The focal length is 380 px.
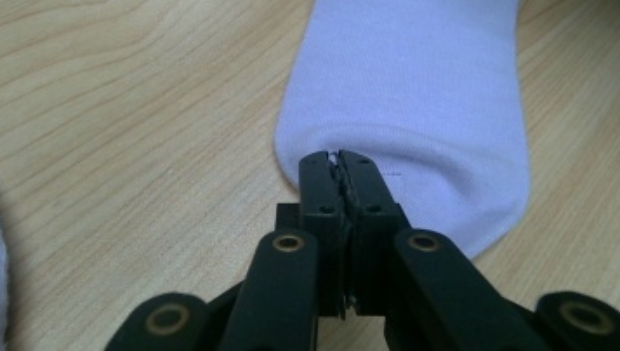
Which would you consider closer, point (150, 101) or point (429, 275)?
point (429, 275)

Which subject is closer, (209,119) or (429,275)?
(429,275)

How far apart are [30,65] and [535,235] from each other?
0.173 meters

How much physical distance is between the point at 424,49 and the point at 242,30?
2.73 inches

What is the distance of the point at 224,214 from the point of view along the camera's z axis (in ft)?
0.360

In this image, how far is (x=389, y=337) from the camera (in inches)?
3.05

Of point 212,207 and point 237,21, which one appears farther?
point 237,21

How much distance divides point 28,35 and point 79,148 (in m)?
0.052

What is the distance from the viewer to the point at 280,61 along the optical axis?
0.442ft

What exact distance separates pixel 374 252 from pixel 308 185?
2.1cm

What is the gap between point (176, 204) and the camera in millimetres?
109

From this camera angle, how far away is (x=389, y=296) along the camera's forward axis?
0.249ft

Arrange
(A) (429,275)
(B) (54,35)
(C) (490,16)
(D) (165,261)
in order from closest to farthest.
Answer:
1. (A) (429,275)
2. (D) (165,261)
3. (B) (54,35)
4. (C) (490,16)

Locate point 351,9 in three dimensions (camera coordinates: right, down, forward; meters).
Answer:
(0.016, -0.065, 0.147)

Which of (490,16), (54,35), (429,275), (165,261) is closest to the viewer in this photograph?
(429,275)

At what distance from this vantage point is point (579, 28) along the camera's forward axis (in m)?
0.160

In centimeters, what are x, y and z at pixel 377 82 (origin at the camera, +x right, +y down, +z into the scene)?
(2.4, -3.3, 13.4)

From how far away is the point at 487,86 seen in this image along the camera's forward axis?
0.458ft

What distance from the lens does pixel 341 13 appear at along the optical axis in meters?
0.146

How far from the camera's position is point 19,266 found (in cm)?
9.7

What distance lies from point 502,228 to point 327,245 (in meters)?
0.069

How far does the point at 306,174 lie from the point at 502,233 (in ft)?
0.221

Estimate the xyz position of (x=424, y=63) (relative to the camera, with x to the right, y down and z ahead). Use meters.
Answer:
(0.042, -0.042, 0.140)
